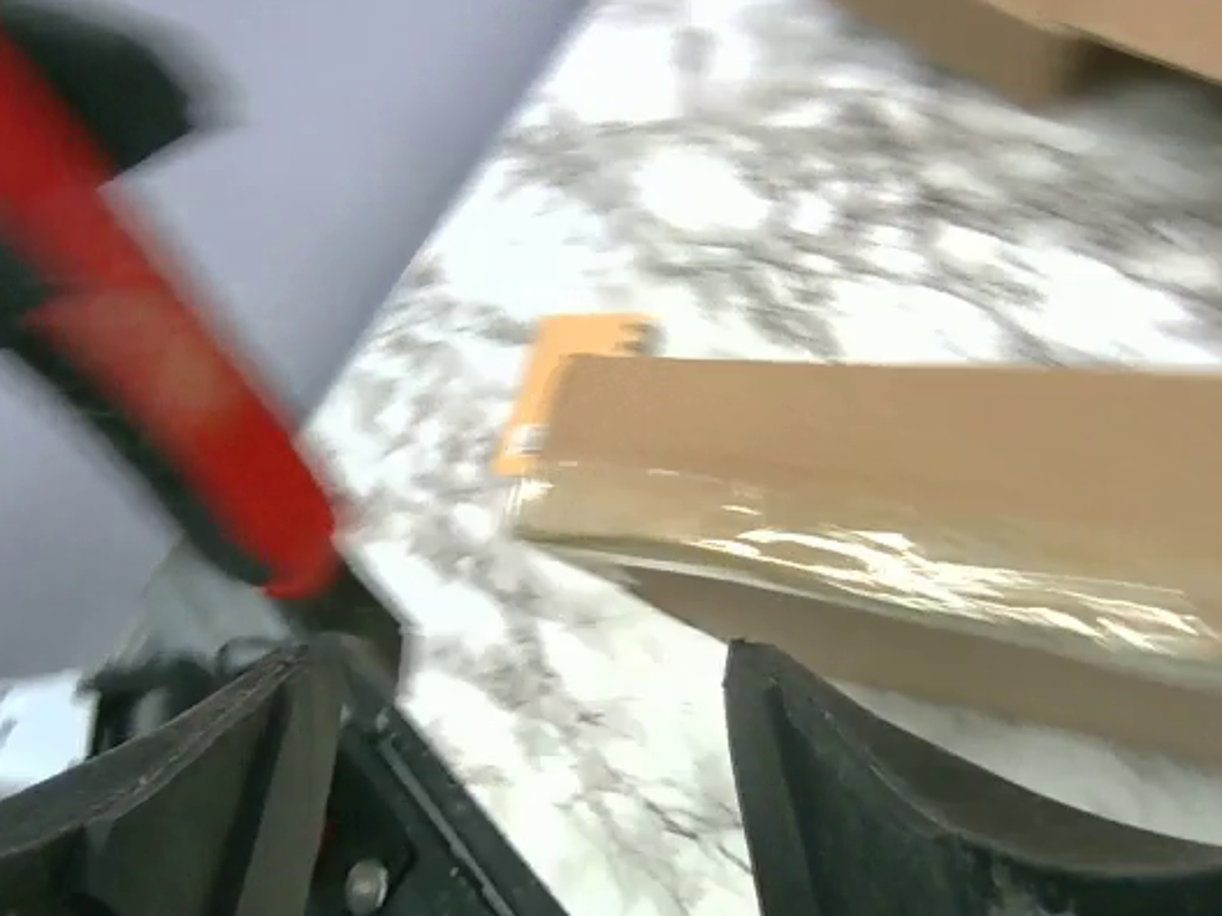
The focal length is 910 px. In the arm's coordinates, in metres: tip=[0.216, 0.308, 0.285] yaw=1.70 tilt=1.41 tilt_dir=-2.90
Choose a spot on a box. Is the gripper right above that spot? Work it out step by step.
Box: pixel (1019, 543)
Where the gripper would land: (947, 881)
Offset right in the image ≈ 0.069 m
Offset up in the image ≈ 0.039 m
Image right, in the arm's axes = (cos(yaw), sin(yaw)) = (cos(1.70), sin(1.70)) = (-0.129, 0.992)
Image up, in the arm's axes = (-sin(yaw), cos(yaw)) = (-0.992, -0.129)
Move = offset right × image right + offset up × image up = 0.069 × (-0.129, 0.992) + 0.039 × (-0.992, -0.129) = (-0.048, 0.063) m
New position = tip + move = (0.216, 0.308) + (-0.048, 0.063) = (0.168, 0.371) m
Distance to move = √((-0.048)² + 0.063²) = 0.079 m
Lined up (within 0.02 m)? 0.079 ≥ 0.02, so no
